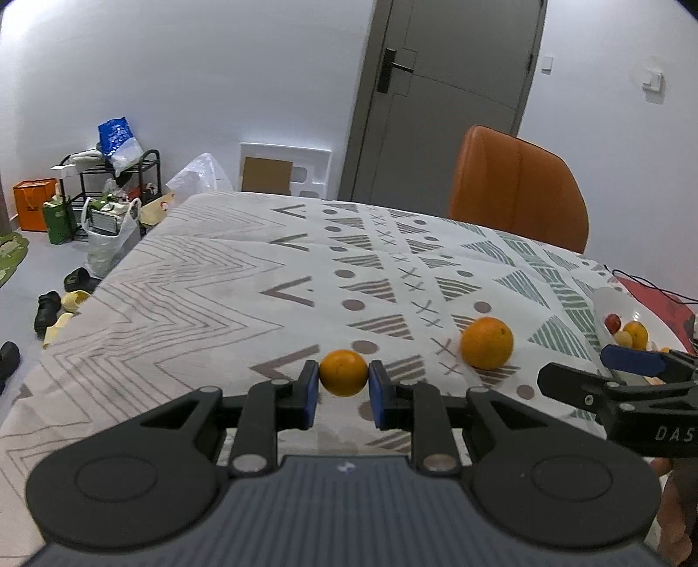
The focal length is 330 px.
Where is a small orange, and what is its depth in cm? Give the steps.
Position in the image: (343, 372)
Endpoints: (343, 349), (343, 397)
Apparent size = 397 - 349 = 48 px
Physical size ≈ 2.1 cm
Distance from the camera = focal length * physical size / apparent size = 330 * 2.1 / 48 = 14.4 cm
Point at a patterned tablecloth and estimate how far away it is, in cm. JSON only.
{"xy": [218, 279], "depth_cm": 25.6}
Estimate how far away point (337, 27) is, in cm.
112.3
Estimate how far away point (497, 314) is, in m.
0.280
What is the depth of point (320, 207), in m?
0.413
